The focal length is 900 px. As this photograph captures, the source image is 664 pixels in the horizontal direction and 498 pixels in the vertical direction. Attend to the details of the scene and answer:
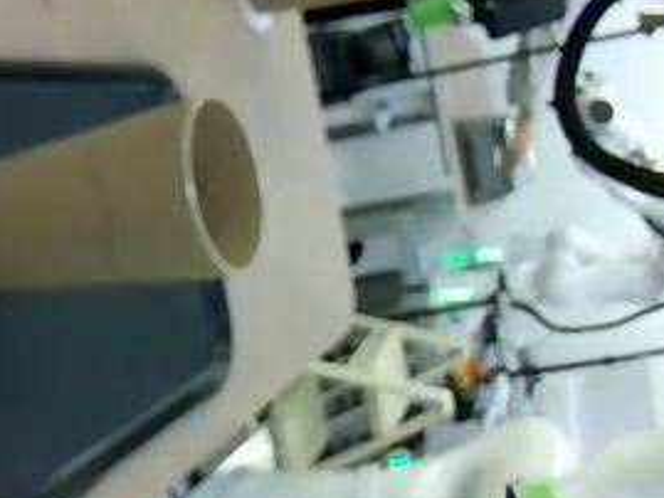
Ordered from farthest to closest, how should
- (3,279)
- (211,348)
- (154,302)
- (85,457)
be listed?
(211,348) → (154,302) → (85,457) → (3,279)

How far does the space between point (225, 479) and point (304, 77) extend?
0.493 meters

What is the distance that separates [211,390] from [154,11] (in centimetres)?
31.4

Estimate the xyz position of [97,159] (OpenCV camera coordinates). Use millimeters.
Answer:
(-105, -40, 391)

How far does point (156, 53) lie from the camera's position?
71.1cm

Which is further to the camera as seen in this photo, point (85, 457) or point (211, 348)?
point (211, 348)

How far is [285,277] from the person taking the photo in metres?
0.926

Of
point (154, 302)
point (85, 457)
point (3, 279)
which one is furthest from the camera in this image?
point (154, 302)

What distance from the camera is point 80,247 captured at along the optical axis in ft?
1.318

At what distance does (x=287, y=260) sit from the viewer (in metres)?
0.934

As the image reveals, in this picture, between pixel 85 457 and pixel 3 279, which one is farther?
pixel 85 457

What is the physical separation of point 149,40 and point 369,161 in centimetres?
222.1

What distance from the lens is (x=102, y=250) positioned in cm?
39.9

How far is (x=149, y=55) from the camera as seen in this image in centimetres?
69.7

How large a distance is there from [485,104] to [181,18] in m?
1.602

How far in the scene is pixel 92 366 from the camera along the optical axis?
56.7 cm

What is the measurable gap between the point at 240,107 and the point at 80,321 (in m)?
0.371

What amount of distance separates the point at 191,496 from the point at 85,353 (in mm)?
484

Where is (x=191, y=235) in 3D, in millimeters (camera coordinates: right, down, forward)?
(-60, -6, 381)

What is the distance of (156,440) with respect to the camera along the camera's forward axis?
630 mm

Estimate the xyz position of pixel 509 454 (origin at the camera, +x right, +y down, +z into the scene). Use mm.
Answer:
(192, 218, 930)

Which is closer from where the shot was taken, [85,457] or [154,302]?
[85,457]

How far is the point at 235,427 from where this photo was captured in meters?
0.767
